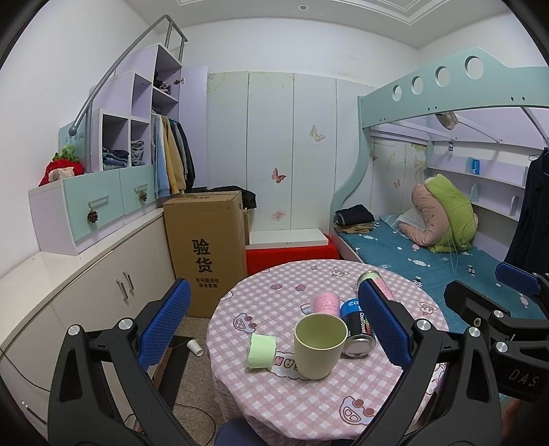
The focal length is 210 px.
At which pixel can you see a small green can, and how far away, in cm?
[261,351], 29.2 cm

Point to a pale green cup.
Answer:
(317, 347)

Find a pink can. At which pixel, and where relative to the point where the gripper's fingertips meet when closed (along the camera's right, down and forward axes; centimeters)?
(325, 302), offset (10.5, 13.6, 27.3)

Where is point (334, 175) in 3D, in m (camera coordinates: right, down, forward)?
(0.549, -0.413, 1.861)

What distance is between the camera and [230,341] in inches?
14.49

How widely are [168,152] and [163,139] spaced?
10.0 cm

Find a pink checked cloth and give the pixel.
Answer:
[291, 405]

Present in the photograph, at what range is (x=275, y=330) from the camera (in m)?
0.402

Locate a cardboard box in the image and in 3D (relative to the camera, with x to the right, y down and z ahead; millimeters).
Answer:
(206, 253), at (-406, 199, 1203)

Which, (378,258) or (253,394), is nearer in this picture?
(253,394)

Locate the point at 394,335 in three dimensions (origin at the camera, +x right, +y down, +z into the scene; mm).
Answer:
(50, 48, 67)

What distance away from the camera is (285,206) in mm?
1913

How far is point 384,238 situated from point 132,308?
69.75 inches

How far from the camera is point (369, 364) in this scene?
28.9cm

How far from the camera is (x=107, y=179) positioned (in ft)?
2.367

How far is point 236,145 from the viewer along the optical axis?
1.720 metres

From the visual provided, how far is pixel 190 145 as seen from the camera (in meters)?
1.599

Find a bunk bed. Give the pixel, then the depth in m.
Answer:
[445, 257], 1.155 m

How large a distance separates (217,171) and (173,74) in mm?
1034

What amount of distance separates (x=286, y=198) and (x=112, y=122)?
1517mm

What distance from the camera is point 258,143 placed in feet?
5.681

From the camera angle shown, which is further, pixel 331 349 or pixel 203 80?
pixel 203 80

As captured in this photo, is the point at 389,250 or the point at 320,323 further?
the point at 389,250
